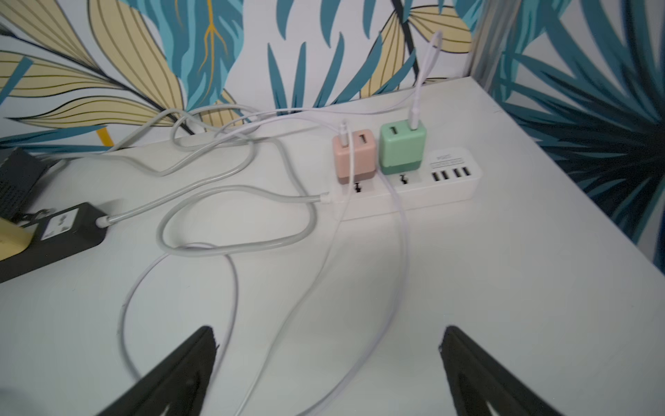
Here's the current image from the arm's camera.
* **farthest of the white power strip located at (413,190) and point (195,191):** Point (195,191).
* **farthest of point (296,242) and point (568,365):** Point (296,242).
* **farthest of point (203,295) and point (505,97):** Point (505,97).
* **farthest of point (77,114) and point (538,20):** Point (77,114).
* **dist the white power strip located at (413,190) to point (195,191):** 11.7 inches.
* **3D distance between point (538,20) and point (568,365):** 15.0 inches.
